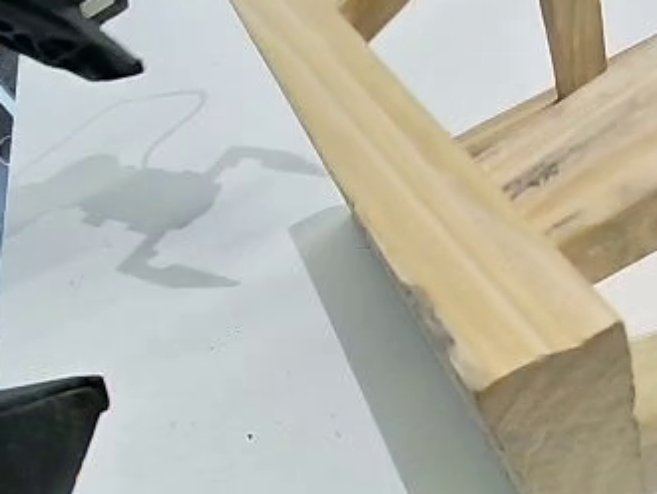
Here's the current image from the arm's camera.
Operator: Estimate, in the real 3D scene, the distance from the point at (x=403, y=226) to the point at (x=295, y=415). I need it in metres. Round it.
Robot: 0.16 m
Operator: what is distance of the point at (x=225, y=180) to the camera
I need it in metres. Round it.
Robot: 0.41 m
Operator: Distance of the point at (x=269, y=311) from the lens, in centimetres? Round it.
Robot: 31 cm
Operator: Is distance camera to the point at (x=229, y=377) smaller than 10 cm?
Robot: nope
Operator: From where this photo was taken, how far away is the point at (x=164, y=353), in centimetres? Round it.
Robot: 31 cm
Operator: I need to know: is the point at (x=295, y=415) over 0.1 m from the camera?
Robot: yep
